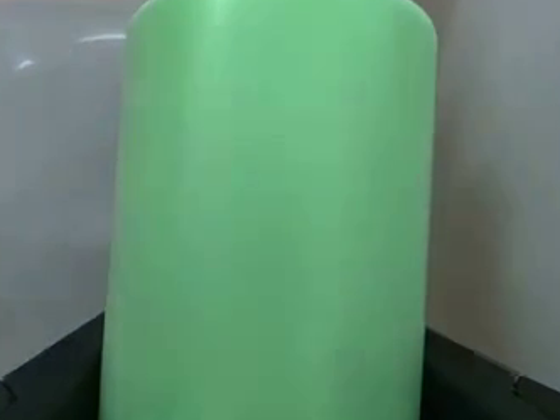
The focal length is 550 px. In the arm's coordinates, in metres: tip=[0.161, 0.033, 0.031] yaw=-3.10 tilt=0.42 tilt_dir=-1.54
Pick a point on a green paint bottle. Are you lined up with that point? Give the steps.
Green paint bottle: at (265, 248)
Where the gripper would land: (257, 343)
Gap right in the image ≈ -0.003 m
Gap up in the image ≈ 0.015 m
Image right, in the arm's axes = (cos(yaw), sin(yaw)) = (cos(-3.10), sin(-3.10)) = (-0.999, -0.042)
Image up, in the arm's axes = (-sin(yaw), cos(yaw)) = (0.042, -0.999)
Move = gap right × image right + gap up × image up = -0.003 × (-0.999, -0.042) + 0.015 × (0.042, -0.999) = (0.004, -0.015) m
Goal = tip + move = (0.161, 0.033) + (0.004, -0.015) = (0.165, 0.018) m
Length of the move = √(0.004² + (-0.015)²) = 0.016 m
Lined up (within 0.02 m)? 0.016 < 0.02, so yes
